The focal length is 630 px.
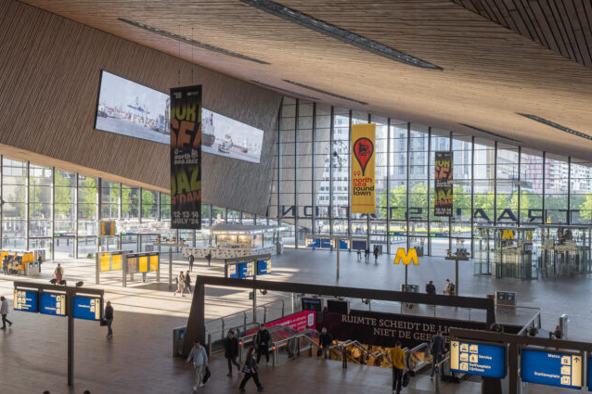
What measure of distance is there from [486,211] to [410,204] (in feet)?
16.1

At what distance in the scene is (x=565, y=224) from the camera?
36037 mm

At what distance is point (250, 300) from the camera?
2520 centimetres

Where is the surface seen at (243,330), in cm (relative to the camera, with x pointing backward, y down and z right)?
(-1819, 383, -151)

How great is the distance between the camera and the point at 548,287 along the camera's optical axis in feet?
97.8

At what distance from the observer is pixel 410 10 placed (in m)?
8.74

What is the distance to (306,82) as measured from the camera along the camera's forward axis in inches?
1079

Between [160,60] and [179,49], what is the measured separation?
2.77 m

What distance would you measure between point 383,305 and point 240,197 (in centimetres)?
1658

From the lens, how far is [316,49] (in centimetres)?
1594

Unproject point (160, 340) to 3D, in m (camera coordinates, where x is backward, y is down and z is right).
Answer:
(-17.83, 4.05, -3.81)

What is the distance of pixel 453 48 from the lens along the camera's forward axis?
1060 centimetres

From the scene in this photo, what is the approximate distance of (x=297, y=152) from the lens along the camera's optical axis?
45371 millimetres

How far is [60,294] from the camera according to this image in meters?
14.0

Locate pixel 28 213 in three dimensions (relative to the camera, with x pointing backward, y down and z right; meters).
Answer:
(-37.35, 0.98, -15.97)

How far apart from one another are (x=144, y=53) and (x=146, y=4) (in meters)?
11.8

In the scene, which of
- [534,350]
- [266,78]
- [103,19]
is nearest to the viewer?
[534,350]

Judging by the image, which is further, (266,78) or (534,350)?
(266,78)

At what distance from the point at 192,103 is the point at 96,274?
1893 centimetres

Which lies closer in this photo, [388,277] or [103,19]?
[103,19]

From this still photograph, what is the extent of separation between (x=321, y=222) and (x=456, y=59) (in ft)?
112

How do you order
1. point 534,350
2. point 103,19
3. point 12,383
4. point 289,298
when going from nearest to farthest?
point 534,350, point 12,383, point 103,19, point 289,298
